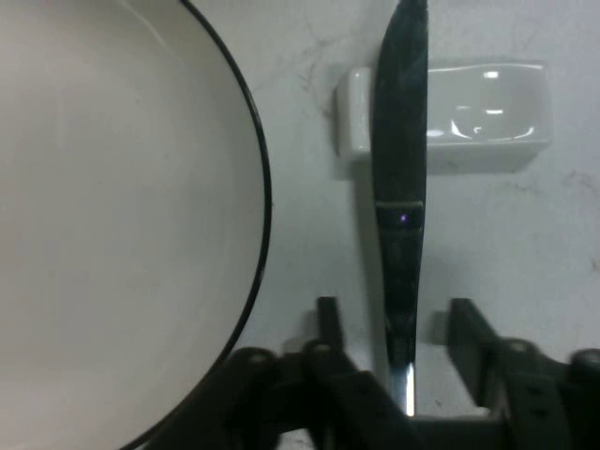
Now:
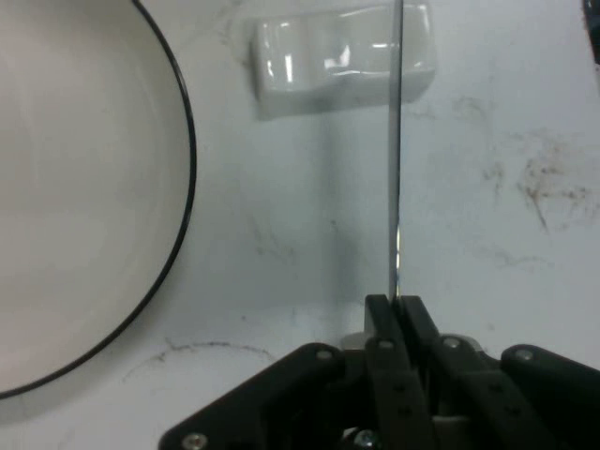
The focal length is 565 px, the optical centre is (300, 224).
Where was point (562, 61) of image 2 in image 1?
out of view
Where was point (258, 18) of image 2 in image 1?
[348, 65]
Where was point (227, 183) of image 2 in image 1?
[293, 245]
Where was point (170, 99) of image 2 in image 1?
[241, 150]
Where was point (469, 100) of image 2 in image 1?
[581, 176]
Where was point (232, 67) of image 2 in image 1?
[312, 117]
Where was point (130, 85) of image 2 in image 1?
[198, 129]
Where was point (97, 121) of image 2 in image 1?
[156, 165]
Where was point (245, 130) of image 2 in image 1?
[319, 188]
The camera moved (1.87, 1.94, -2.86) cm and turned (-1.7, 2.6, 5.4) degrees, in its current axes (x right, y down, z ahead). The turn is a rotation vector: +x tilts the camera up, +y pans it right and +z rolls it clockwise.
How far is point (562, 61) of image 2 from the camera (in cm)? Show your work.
Same point in image 1: out of view, so can't triangulate
Depth by eye ≈ 24.2 cm
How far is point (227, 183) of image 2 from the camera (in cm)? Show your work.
Same point in image 1: (293, 245)
Lens distortion: small
With the camera's turn undone = (293, 245) rotated by (1.7, -2.6, -5.4) degrees = (269, 230)
Disparity in y = 230 - 183 = 47 px
Pixels from centre = 230 - 224 = 6 px
Depth = (focal length * move down - pixels from centre * move ahead) / disparity = (565 * 1.94 - 6 * (-2.86)) / 47 = (1096.1 - (-17.16)) / 47 = 1113.26 / 47 = 23.7 cm
